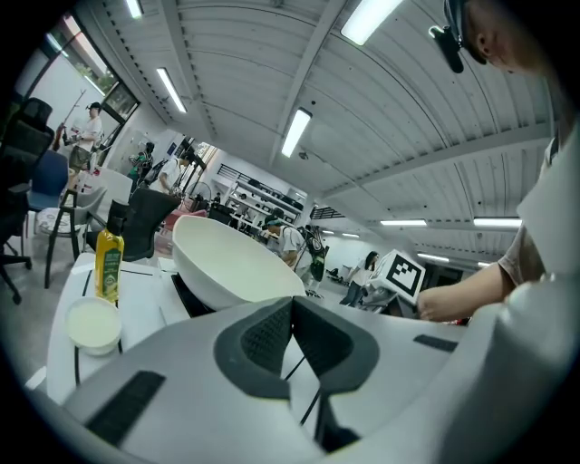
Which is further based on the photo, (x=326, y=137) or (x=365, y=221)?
(x=365, y=221)

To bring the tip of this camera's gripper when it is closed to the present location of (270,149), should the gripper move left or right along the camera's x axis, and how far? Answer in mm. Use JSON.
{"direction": "left", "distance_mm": 494}

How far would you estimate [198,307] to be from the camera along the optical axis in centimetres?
21.0

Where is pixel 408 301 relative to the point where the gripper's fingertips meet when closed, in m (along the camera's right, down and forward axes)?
(0.156, 0.045, 0.033)

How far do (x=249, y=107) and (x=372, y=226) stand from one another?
4.77 meters

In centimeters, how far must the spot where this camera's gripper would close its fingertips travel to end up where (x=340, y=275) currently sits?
573.3

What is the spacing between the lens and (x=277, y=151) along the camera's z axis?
9.876 feet

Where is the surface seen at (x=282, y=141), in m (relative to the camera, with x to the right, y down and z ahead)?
(-0.166, -1.763, 2.418)

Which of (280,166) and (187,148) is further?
(187,148)

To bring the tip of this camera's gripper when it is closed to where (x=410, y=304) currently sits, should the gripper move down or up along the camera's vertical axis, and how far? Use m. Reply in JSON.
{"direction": "down", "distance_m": 0.050}

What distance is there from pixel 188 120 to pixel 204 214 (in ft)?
9.18

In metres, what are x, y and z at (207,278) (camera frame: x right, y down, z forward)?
(-0.105, 0.061, 0.153)

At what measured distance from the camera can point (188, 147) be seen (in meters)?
4.36

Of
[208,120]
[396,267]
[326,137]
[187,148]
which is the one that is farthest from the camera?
[187,148]

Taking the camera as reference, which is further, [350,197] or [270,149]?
[350,197]

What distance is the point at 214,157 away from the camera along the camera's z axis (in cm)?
514.9

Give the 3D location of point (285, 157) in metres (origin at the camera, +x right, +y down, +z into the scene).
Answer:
(-0.141, -1.825, 3.136)

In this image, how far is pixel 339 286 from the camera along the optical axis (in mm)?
4922

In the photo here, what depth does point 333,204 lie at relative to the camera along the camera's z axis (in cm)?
424.0

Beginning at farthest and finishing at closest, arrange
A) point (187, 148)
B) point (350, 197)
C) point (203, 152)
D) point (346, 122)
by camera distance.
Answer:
point (203, 152)
point (187, 148)
point (350, 197)
point (346, 122)

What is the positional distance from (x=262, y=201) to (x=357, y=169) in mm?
2345

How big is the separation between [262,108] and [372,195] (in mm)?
2973

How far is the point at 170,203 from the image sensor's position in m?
0.87

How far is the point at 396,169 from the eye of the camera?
1.80 metres

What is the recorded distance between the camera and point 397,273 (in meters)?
0.17

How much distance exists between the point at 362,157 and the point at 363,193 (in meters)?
1.24

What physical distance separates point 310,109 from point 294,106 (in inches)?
9.07
